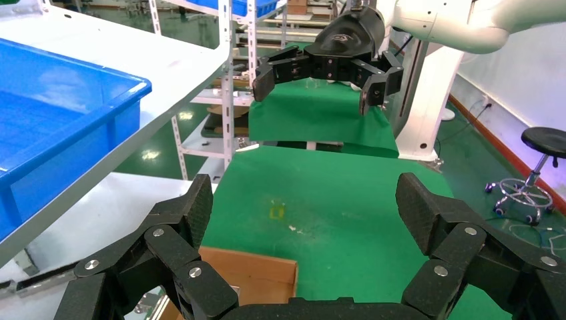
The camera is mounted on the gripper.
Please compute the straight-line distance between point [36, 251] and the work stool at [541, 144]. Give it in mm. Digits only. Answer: 2543
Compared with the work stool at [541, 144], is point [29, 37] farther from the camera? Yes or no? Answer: no
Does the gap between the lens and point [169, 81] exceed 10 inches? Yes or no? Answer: yes
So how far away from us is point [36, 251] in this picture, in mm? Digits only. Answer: 672
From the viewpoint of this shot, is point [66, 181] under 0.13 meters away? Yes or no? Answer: no
